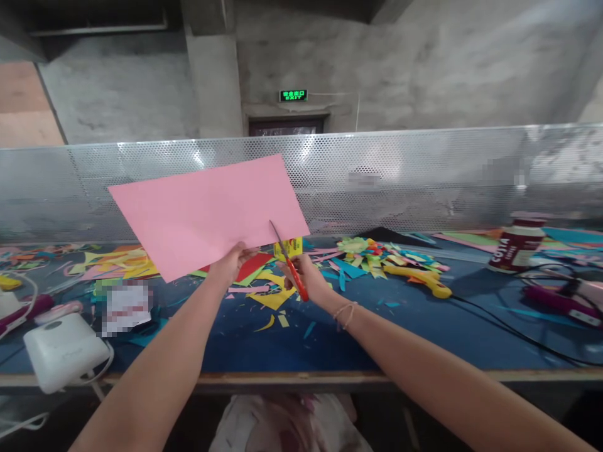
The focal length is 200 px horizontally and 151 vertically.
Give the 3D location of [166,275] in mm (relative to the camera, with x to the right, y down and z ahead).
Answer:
(-202, 101, 258)

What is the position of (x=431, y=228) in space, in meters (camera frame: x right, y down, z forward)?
(0.517, 0.013, 0.997)

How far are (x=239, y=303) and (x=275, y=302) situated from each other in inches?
2.85

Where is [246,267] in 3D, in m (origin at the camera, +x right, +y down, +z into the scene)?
(-0.154, 0.156, 0.537)

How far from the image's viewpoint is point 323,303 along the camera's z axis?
1.073ft

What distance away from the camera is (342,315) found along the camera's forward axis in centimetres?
31.4

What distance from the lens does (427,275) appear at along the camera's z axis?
54.5 cm

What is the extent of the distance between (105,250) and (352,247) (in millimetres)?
920

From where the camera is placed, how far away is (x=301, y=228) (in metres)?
0.400

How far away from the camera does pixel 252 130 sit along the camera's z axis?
2.355 m

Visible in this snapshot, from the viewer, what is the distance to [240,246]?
1.205ft

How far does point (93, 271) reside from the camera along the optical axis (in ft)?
1.402

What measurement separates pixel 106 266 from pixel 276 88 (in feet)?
9.125

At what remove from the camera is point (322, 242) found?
2.575 ft

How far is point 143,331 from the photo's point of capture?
0.902 ft
